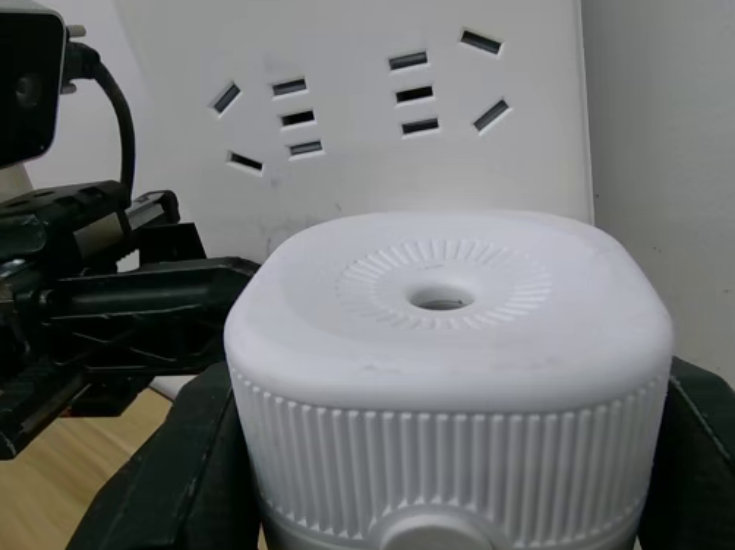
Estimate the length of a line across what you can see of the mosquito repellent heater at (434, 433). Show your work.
Actual size ≈ 4.9 cm
Opposite edges: (243, 433), (658, 433)
Apparent size = 658 − 243 = 415 px
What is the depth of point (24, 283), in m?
0.131
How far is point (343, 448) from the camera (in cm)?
6.2
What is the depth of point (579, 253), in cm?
8.4
